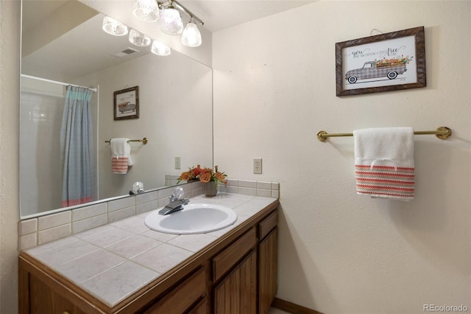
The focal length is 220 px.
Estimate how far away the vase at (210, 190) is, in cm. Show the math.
Opposite edges: (210, 181), (210, 197)
Real size ≈ 12.0 cm
Size in pixels = 197 − 181 = 16 px
Distance from the camera = focal length × real size / size in pixels = 220 × 12.0 / 16 = 165.0 cm
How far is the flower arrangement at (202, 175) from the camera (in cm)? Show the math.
Opposite edges: (178, 176), (227, 176)
Real size ≈ 36.8 cm
Size in pixels = 227 − 178 = 49 px
Distance from the camera = focal length × real size / size in pixels = 220 × 36.8 / 49 = 165.2 cm
